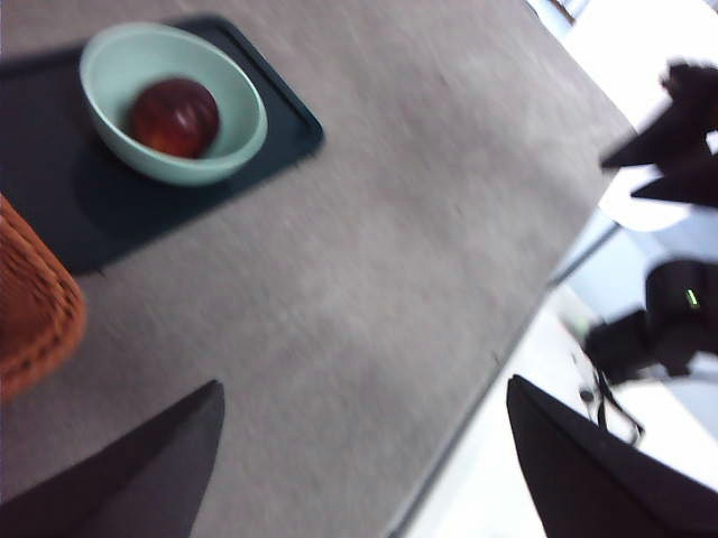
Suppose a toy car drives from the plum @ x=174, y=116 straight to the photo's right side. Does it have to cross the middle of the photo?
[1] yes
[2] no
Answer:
1
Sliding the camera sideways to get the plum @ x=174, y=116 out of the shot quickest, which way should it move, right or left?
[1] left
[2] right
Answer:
2
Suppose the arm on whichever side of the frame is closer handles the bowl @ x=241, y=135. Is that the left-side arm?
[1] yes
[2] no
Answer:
1
